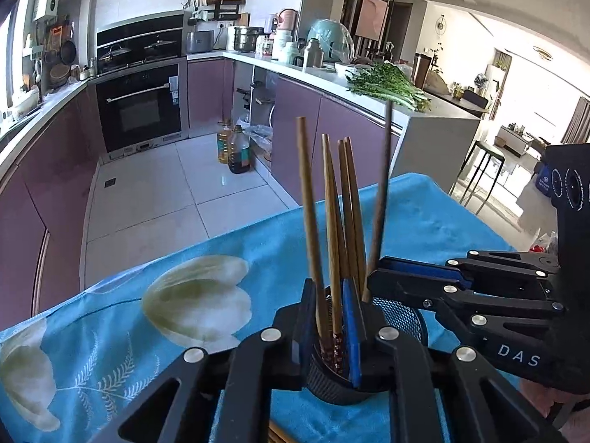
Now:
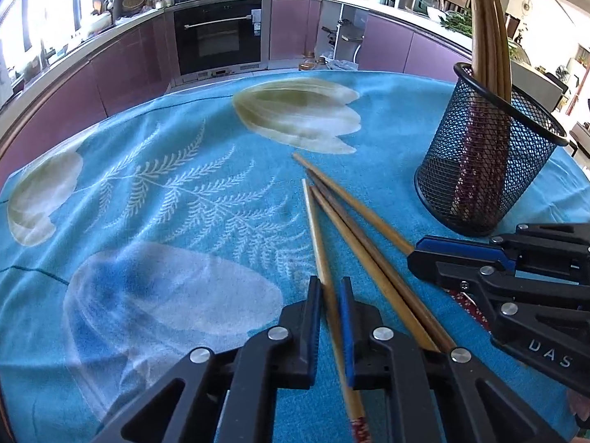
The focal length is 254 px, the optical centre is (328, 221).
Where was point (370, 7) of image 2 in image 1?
[279, 70]
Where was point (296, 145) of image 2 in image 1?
hidden
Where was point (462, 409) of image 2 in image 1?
on the gripper
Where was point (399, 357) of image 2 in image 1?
on the gripper
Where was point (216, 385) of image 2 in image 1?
on the gripper
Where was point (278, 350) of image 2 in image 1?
on the gripper
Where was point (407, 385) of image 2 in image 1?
on the gripper
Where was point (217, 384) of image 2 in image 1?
on the gripper
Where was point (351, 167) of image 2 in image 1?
hidden
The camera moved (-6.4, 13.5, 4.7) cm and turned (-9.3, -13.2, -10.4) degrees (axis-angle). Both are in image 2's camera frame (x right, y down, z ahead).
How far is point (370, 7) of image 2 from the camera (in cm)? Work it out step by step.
In image 1: (279, 70)
Lens distortion: too large to triangulate
Depth by eye ~ 91.4 cm
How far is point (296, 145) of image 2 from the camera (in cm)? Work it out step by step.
In image 1: hidden, so can't triangulate
Depth by eye ~ 19.7 cm
